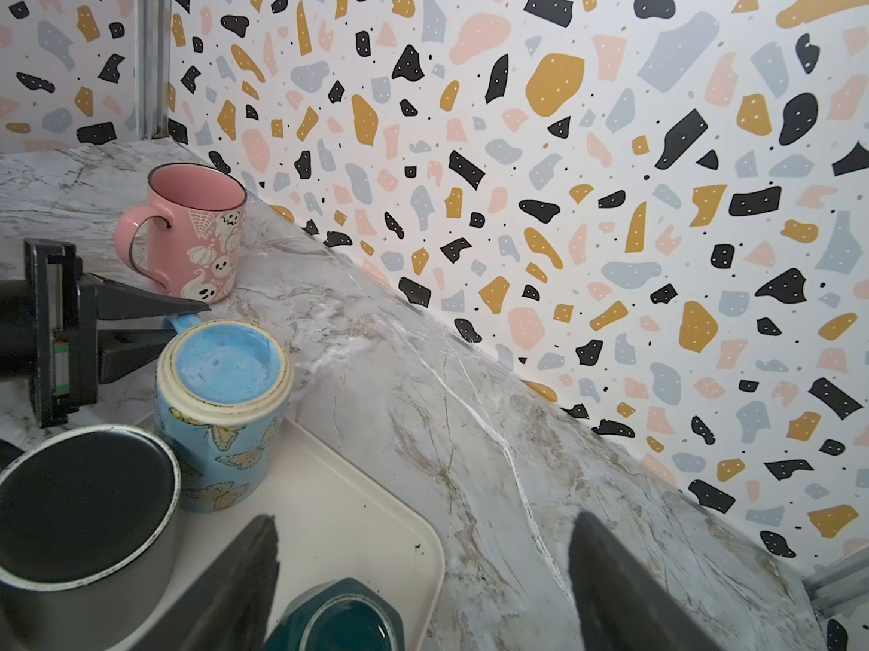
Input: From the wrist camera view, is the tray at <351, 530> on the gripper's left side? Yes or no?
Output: Yes
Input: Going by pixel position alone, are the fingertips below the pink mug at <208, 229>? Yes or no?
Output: Yes
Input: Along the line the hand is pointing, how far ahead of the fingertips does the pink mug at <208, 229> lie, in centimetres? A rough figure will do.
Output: Roughly 32 cm
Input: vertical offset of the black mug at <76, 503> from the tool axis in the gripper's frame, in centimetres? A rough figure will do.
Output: 9 cm down
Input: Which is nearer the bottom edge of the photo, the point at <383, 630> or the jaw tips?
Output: The point at <383, 630>
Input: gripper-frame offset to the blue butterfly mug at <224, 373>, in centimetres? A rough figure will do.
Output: 13 cm left, 7 cm down, 16 cm forward
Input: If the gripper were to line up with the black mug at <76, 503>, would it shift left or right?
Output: Left
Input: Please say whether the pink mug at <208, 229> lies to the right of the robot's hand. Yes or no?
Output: No
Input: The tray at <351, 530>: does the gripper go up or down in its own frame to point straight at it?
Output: Down
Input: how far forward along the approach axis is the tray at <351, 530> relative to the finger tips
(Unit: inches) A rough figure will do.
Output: Roughly 6 in
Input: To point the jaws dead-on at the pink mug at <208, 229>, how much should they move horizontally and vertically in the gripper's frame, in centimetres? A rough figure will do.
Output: 21 cm left, 3 cm down
